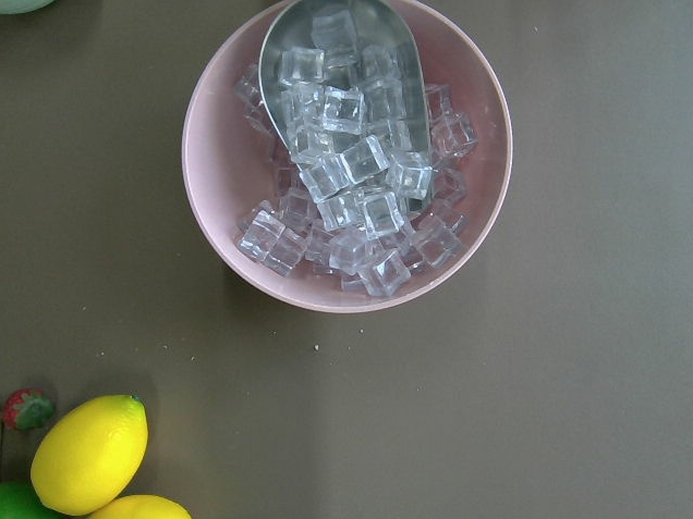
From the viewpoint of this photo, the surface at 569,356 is 387 millimetres away.
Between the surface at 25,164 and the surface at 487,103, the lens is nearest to the surface at 487,103.
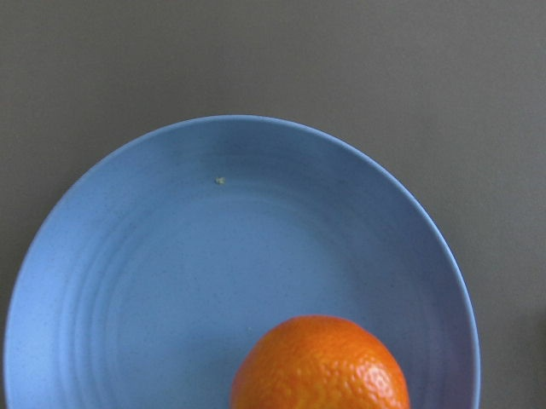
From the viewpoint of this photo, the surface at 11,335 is 195 millimetres away.
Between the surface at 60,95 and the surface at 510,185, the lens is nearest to the surface at 510,185.
